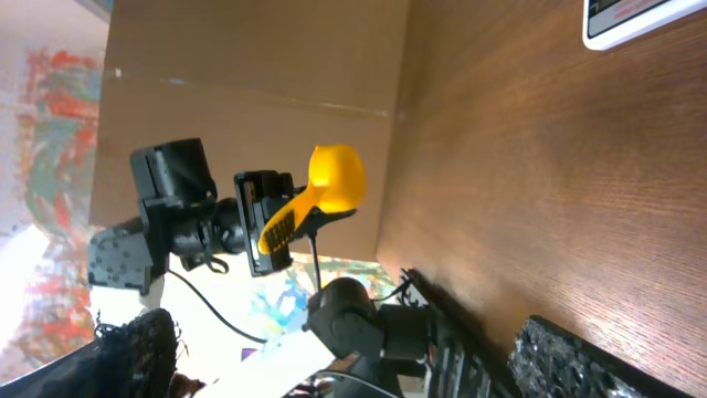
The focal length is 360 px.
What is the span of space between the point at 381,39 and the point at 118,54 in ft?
2.248

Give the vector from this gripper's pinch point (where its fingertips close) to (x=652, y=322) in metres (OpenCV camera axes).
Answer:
(0.162, 0.031, 0.095)

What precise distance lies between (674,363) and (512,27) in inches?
12.81

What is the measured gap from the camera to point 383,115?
963 millimetres

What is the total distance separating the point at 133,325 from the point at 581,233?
0.267 m

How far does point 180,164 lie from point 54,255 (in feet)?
5.176

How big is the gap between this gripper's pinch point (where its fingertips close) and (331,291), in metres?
0.320

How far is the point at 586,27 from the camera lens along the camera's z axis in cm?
24.1

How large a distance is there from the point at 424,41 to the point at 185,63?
0.623 m

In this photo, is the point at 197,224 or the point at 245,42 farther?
the point at 245,42

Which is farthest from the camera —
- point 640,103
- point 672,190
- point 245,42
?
point 245,42

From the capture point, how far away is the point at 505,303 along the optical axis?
12.93 inches

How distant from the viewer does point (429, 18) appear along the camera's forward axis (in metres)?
0.690

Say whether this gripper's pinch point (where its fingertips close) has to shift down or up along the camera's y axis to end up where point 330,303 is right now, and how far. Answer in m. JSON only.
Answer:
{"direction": "down", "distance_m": 0.081}

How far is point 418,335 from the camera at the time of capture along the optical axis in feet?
1.336

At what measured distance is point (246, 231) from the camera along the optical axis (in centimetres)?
33.8

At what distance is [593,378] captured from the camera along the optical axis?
0.067 m

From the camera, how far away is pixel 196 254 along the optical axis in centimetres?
38.2

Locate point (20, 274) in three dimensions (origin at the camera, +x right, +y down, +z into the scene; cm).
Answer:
(-138.3, 32.0, 148.9)

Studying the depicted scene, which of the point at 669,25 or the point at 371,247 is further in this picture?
the point at 371,247

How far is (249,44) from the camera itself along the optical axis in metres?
0.938

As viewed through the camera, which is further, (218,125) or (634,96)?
(218,125)

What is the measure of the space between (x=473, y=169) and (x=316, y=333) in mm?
262

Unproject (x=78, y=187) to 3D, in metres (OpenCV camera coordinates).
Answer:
(-1.124, -0.045, 1.470)

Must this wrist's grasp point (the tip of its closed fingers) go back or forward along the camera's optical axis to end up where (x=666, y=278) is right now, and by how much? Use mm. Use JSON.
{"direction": "forward", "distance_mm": 91}

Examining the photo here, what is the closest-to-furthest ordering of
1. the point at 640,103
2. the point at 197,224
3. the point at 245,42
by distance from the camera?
the point at 640,103
the point at 197,224
the point at 245,42

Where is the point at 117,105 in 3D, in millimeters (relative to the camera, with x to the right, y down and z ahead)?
(-608, -242, 930)
